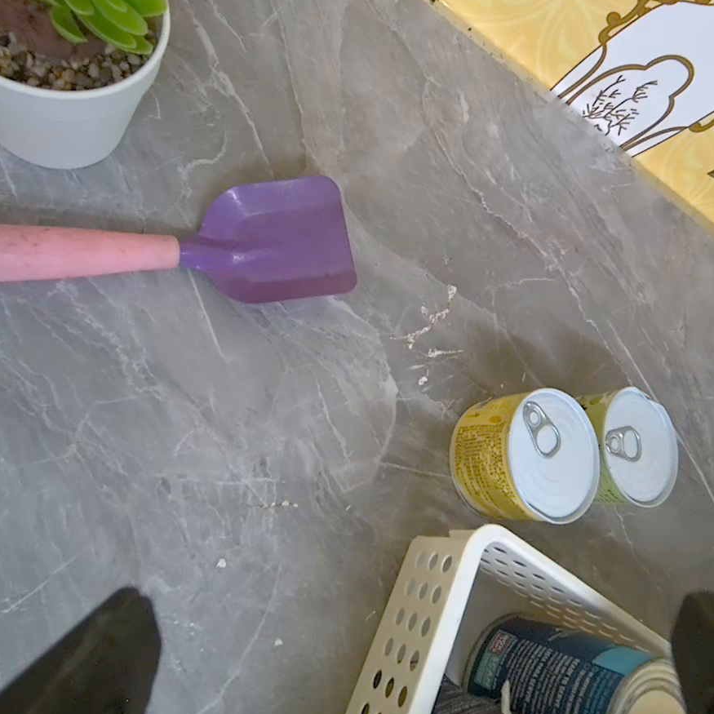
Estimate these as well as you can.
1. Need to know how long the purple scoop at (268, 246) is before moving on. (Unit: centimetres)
roughly 9.8 cm
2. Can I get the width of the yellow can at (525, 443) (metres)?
roughly 0.095 m
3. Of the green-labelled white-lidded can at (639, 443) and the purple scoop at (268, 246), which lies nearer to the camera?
the purple scoop
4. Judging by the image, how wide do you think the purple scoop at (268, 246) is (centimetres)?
roughly 6.7 cm
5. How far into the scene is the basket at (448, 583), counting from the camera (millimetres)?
roughly 263 mm
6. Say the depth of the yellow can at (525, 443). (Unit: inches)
roughly 12.8 in
